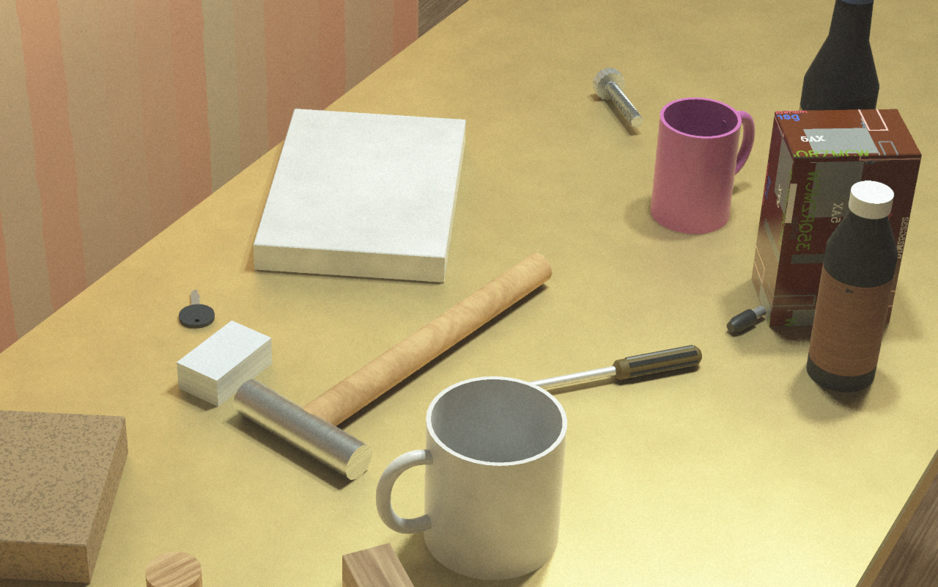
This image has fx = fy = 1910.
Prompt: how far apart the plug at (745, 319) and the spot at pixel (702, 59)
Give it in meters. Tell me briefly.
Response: The distance is about 0.44 metres.

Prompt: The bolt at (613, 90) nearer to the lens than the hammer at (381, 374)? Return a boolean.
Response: false

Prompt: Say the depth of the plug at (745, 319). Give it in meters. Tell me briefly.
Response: Roughly 1.48 metres from the viewpoint.

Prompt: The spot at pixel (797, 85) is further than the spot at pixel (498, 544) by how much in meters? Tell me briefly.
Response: 0.58 metres farther.

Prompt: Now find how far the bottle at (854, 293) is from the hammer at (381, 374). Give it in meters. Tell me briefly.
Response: 0.35 metres

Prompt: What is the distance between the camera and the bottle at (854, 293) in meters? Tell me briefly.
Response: Approximately 1.37 metres.

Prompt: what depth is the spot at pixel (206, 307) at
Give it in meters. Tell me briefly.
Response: Somewhere near 1.48 metres.

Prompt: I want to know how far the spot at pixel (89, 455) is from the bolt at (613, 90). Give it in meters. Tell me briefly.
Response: roughly 0.67 metres

